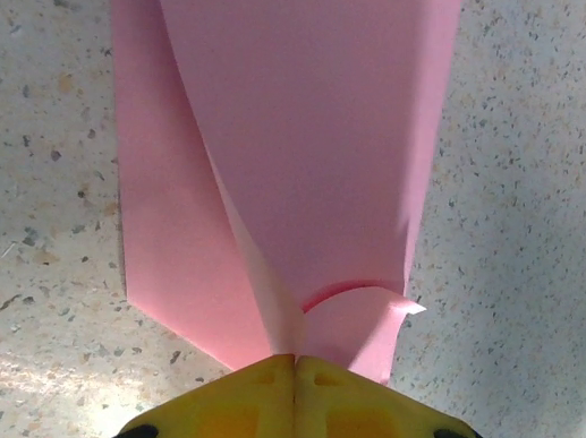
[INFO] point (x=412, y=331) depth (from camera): 19.0 centimeters.
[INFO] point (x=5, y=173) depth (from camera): 9.9 centimeters.
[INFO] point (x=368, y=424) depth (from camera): 7.2 centimeters.
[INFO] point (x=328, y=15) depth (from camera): 12.5 centimeters.
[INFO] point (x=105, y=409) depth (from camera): 12.5 centimeters.
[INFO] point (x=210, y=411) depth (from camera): 7.0 centimeters.
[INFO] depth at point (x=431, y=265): 18.6 centimeters.
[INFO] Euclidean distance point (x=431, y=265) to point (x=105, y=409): 13.2 centimeters.
